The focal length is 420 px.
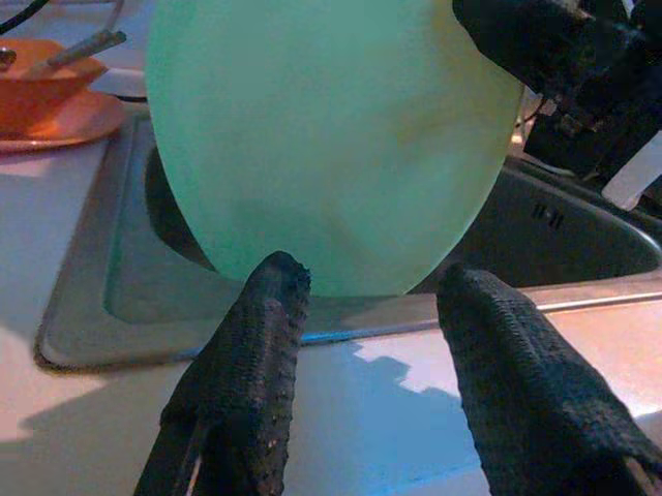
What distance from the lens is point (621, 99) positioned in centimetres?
13.4

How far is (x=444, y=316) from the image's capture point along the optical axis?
0.10 metres

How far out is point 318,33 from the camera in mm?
156

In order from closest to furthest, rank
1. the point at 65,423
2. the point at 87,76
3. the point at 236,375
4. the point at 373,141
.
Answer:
1. the point at 236,375
2. the point at 65,423
3. the point at 373,141
4. the point at 87,76

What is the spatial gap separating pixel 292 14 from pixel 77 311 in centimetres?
14.7

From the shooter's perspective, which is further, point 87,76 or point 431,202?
point 87,76

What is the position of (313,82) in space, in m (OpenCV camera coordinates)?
(-0.009, -0.068, 0.164)

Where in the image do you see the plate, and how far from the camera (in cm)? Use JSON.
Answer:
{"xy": [331, 145], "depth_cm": 17.5}

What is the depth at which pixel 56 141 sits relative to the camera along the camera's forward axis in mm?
338

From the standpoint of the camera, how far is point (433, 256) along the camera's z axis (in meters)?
0.19

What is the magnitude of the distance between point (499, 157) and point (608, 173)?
0.04 metres

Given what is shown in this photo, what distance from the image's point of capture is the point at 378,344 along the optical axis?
0.595 ft

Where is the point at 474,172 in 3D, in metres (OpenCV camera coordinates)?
(0.057, -0.034, 0.172)

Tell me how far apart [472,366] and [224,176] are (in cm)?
14.6

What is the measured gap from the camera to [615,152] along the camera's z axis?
0.469 feet

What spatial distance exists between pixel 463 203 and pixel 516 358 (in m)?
0.12

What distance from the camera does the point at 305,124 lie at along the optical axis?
173 mm

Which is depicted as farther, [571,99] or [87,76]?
[87,76]
